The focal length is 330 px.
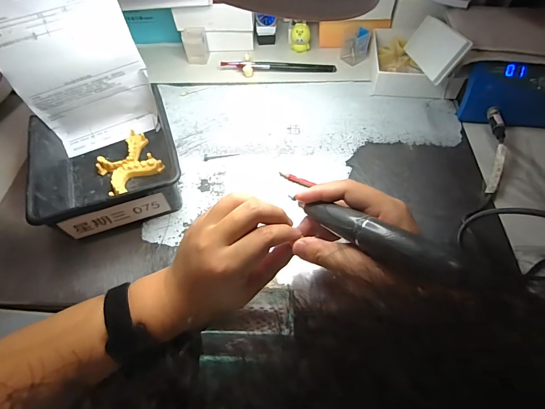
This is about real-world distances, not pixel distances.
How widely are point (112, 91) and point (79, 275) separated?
0.238 metres

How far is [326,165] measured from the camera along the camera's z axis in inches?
17.47

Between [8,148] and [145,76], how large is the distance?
277 mm

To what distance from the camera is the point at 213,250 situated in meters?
0.259

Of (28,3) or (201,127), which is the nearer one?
(28,3)

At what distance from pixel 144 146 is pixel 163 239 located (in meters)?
0.155

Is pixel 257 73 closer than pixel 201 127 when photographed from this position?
No

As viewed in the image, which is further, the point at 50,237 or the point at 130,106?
the point at 130,106

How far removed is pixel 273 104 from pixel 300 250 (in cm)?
30.2

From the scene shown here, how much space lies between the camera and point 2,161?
51.6cm

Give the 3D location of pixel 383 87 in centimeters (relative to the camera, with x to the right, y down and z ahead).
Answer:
(16.7, -17.6, 50.1)

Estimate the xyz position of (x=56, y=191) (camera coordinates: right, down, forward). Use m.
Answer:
(-0.259, -0.015, 0.400)

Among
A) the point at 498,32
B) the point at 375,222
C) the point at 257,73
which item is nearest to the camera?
the point at 375,222

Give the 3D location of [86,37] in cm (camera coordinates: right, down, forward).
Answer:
(-21.7, -19.5, 38.9)

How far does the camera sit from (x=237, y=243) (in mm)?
260

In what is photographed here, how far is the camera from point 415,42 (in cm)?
52.5

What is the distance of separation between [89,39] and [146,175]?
170mm

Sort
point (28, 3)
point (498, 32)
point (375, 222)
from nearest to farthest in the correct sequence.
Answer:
point (375, 222), point (28, 3), point (498, 32)

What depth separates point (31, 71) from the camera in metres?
0.390

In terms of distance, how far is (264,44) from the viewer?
1.997 feet

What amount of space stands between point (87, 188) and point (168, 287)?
226 millimetres

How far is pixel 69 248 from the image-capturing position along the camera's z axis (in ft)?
1.294

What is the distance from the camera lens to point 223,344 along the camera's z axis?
0.871 ft
